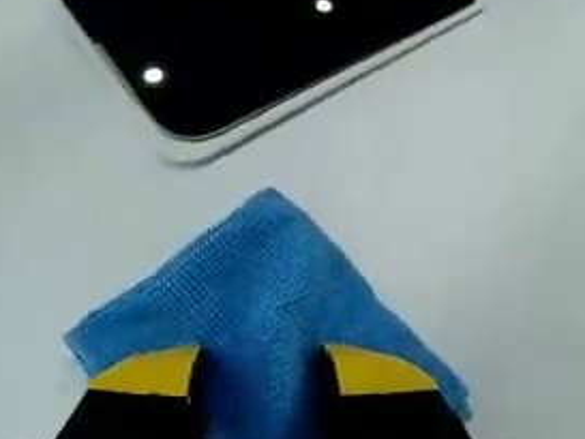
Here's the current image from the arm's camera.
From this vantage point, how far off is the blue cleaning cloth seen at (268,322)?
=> 125mm.
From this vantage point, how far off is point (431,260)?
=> 165mm.
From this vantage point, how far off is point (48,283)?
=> 140mm.
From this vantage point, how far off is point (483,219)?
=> 176mm.
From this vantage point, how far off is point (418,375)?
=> 98mm.
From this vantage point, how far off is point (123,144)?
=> 173mm.
